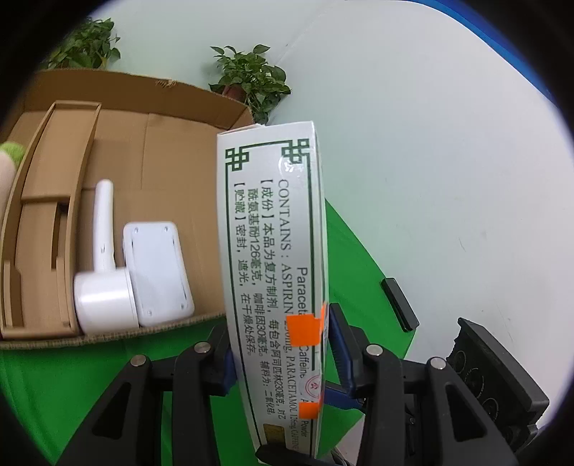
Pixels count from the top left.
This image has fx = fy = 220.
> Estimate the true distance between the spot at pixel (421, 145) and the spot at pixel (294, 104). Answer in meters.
Approximately 0.572 m.
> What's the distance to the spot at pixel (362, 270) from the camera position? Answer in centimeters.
Approximately 53.7 cm.
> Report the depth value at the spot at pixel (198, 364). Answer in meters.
Approximately 0.069 m.
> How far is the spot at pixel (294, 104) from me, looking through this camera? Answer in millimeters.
Approximately 814 mm.
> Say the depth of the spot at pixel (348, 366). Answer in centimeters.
Approximately 7.3 cm.
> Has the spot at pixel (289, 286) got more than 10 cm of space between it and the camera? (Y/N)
N.
